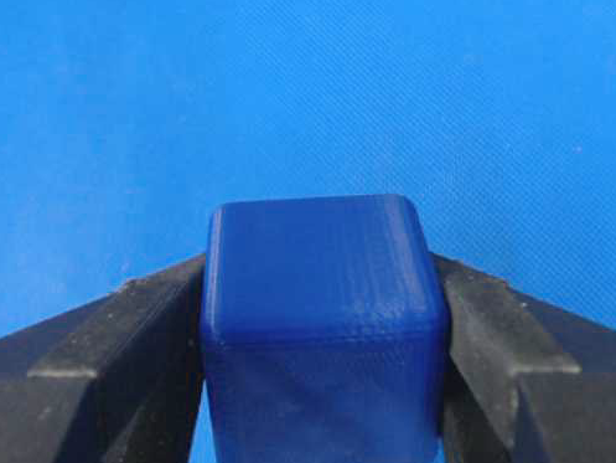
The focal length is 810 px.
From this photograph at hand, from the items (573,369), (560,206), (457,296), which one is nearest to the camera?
(573,369)

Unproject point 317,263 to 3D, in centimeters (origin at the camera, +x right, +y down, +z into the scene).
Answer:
(0.1, 0.5, 11.9)

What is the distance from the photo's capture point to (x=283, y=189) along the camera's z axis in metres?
0.219

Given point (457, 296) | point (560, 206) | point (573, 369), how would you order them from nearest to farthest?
point (573, 369)
point (457, 296)
point (560, 206)

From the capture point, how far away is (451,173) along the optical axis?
8.52 inches

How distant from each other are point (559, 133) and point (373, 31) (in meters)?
0.061

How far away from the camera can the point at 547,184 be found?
213 mm

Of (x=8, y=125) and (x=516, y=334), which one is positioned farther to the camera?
(x=8, y=125)

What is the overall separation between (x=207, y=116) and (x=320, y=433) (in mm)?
133

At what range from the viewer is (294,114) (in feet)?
0.746

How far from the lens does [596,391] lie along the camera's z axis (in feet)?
0.285

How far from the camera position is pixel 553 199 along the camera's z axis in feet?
0.692

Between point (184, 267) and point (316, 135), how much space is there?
8.8 centimetres

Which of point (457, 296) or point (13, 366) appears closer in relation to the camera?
point (13, 366)

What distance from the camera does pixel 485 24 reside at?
0.232 metres

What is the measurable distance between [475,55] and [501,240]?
0.056m

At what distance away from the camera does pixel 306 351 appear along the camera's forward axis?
109 mm

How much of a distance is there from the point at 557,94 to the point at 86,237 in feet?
0.440

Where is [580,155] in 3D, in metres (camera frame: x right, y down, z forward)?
(0.073, -0.020, 0.215)

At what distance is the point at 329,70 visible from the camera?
23.2cm

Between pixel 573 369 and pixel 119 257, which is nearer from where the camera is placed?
pixel 573 369

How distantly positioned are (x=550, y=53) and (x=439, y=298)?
135 mm

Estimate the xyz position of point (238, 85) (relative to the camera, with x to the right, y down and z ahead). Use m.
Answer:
(-0.020, -0.042, 0.232)
